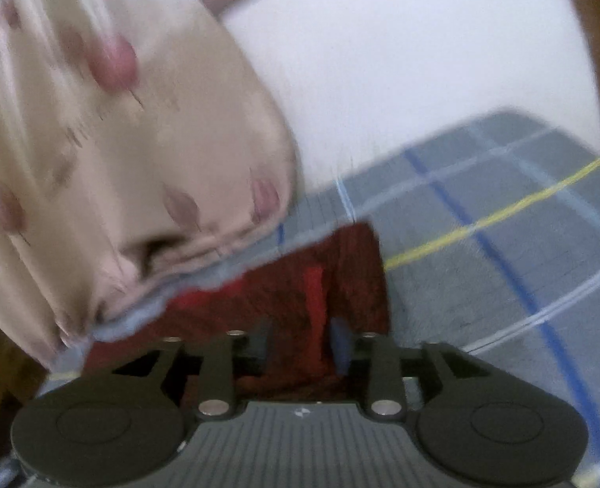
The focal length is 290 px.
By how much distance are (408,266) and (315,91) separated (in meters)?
0.285

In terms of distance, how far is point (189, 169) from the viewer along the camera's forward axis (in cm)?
43.6

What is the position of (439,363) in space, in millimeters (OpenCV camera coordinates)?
(39, 33, 70)

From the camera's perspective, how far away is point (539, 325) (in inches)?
5.05

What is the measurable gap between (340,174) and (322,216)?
10.3 centimetres

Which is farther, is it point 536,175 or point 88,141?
point 88,141

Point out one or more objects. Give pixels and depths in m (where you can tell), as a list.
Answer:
- pillow (119,154): 0.365 m
- red cloth (305,280)

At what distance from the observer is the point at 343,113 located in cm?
39.0

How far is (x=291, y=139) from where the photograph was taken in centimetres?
41.4

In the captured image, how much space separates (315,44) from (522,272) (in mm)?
370

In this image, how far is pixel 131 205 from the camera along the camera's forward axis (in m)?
0.402

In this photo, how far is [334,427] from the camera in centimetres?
5.0

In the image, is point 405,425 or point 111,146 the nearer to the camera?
point 405,425

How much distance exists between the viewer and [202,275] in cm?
42.5

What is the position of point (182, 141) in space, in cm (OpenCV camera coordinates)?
(-18.3, -16.0, 41.3)

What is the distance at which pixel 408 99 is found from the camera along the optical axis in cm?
36.1

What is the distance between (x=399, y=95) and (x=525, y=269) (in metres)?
0.300

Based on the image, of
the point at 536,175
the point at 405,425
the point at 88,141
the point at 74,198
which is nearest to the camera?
the point at 405,425
